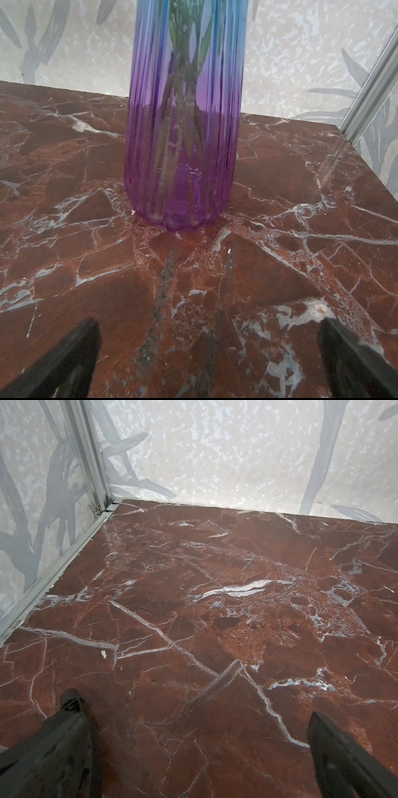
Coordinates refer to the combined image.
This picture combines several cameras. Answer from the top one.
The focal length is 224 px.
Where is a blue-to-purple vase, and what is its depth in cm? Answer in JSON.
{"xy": [182, 138], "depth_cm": 16.3}
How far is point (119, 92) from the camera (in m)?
0.41
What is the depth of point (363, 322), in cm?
18.8
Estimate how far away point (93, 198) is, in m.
0.23
